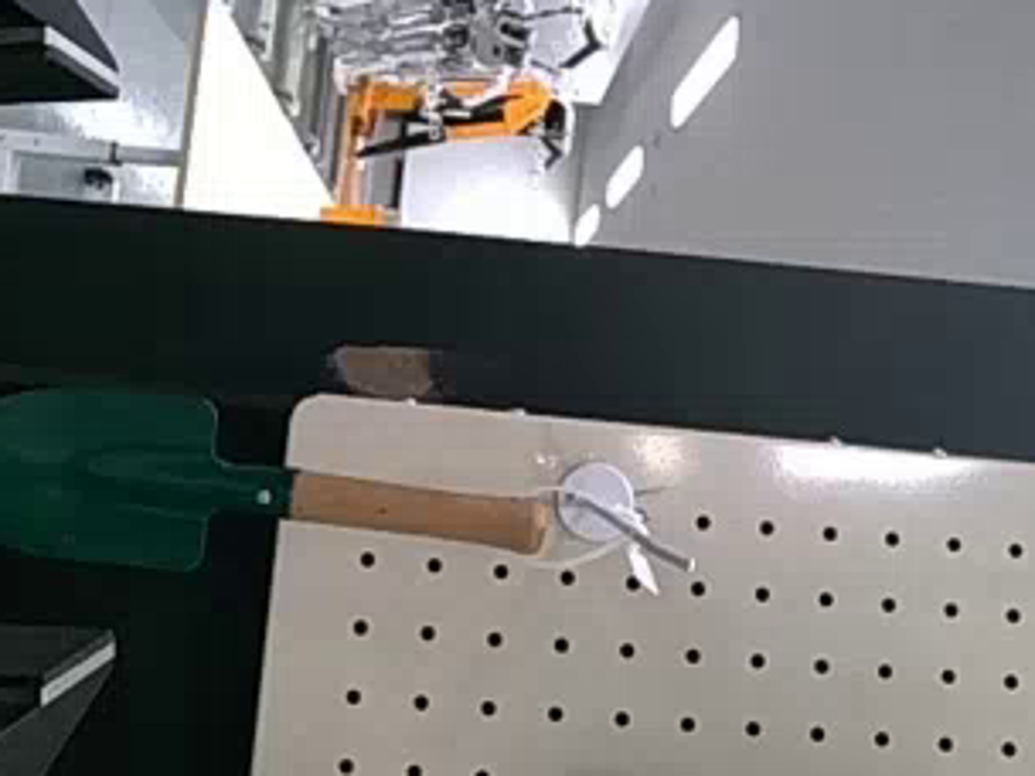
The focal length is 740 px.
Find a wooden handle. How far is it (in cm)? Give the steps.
Pixel: (342, 502)
Opposite edges: (293, 492), (546, 528)
Apparent size = √((546 - 293)² + (528 - 492)²) = 256 px
Physical size ≈ 9.1 cm
Depth = focal length · physical size / apparent size = 740 · 9.1 / 256 = 26.3 cm
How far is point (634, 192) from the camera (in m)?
4.261
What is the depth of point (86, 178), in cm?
179.7
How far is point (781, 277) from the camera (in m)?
0.391
